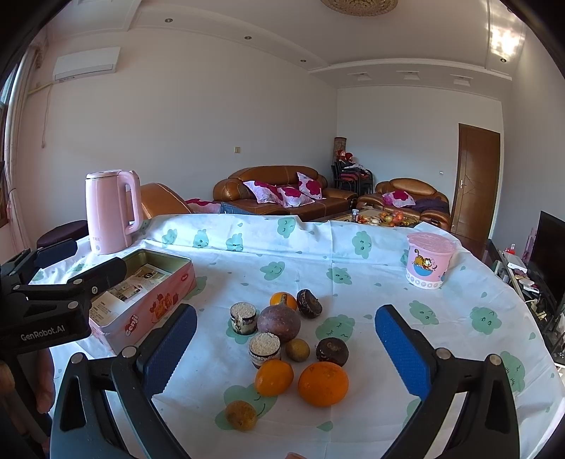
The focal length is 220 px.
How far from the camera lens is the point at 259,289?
0.35 m

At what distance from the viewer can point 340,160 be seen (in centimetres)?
382.6

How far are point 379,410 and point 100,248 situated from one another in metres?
0.66

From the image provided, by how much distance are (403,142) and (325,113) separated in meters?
1.65

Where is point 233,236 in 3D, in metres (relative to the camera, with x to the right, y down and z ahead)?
(-0.120, -0.017, 0.499)

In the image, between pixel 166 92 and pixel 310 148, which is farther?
pixel 310 148

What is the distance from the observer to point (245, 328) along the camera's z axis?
0.25 meters

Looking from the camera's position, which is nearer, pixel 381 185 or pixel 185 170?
pixel 185 170

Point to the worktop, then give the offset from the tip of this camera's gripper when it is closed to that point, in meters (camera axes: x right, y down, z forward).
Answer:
(371, 282), offset (0.156, 0.035, 0.242)

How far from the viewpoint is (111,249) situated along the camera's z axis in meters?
0.44

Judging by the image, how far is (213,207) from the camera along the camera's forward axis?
1.58 m

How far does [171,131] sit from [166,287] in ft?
7.94

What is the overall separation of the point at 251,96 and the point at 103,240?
3.00 m

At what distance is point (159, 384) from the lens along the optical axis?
0.06 m

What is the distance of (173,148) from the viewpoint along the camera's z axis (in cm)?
205.2

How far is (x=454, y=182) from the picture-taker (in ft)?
9.48

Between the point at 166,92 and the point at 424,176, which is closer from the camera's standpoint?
the point at 166,92

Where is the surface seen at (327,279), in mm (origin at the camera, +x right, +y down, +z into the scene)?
(76, 65, 383)
